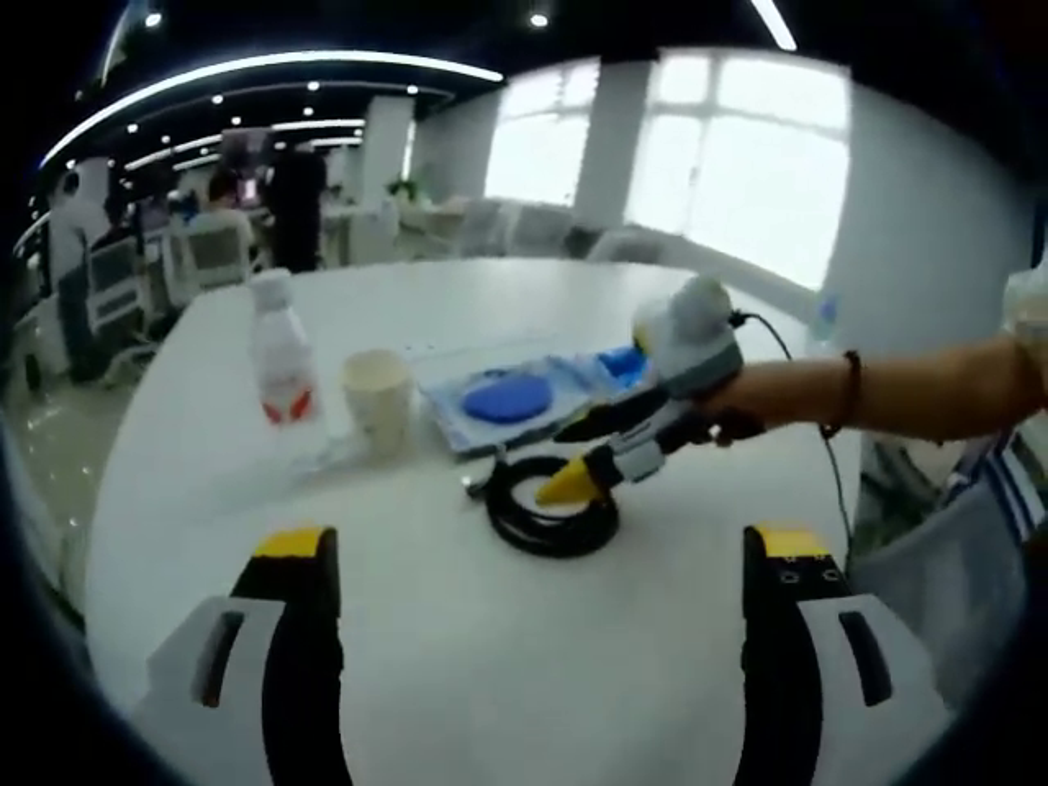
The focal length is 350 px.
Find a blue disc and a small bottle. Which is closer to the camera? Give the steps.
Blue disc: at (518, 397), depth ≈ 39.7 cm
Small bottle: at (282, 351), depth ≈ 20.0 cm
Comparison: 20.0 < 39.7
Answer: small bottle
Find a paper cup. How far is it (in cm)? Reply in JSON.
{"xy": [377, 375], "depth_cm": 28.2}
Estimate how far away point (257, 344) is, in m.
0.188
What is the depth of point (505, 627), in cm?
18.5
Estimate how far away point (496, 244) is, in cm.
247.1
